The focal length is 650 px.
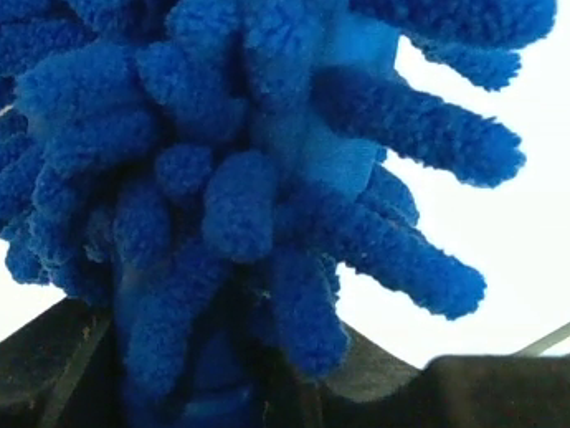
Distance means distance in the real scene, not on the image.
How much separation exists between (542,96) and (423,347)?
12.7 cm

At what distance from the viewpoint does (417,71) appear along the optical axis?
0.974ft

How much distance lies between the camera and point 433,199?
0.30 metres

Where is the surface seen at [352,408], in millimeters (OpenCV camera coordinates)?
(5, 16, 54)

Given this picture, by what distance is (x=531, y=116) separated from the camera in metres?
0.31

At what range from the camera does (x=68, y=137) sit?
80 millimetres

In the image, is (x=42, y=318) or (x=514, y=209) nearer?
(x=42, y=318)

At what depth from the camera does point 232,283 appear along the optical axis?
92 millimetres

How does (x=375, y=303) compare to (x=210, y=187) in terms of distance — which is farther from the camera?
(x=375, y=303)

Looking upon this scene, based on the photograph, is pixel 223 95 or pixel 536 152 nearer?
pixel 223 95

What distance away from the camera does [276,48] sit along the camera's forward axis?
0.08 metres

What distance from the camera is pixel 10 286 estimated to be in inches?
10.60

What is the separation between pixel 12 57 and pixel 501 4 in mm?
64

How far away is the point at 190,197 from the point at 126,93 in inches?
0.62

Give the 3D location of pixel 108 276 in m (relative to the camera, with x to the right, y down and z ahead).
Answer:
(-0.028, 0.010, 0.100)

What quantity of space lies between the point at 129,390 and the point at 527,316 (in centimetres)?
26.4

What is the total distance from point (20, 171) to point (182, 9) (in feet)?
0.12

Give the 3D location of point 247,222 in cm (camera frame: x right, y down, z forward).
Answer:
(-0.5, 0.1, 7.8)

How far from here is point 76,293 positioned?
0.330 feet

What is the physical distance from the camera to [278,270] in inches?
3.42

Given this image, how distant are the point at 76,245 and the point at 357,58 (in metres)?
0.05
